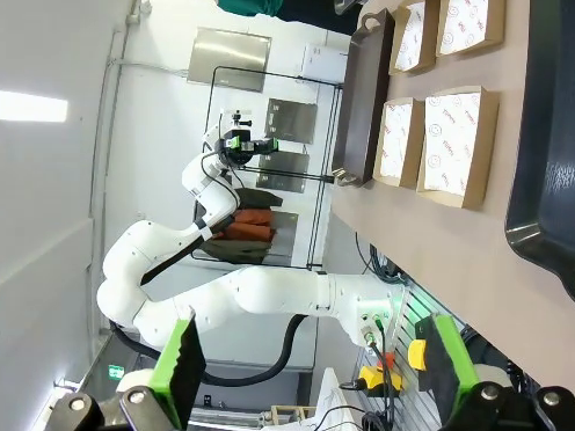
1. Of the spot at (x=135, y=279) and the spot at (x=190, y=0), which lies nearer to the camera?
The spot at (x=135, y=279).
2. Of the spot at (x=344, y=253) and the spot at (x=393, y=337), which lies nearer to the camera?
The spot at (x=393, y=337).
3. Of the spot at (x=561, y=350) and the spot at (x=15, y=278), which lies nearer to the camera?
The spot at (x=561, y=350).
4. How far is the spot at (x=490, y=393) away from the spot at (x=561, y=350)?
29.1 cm.
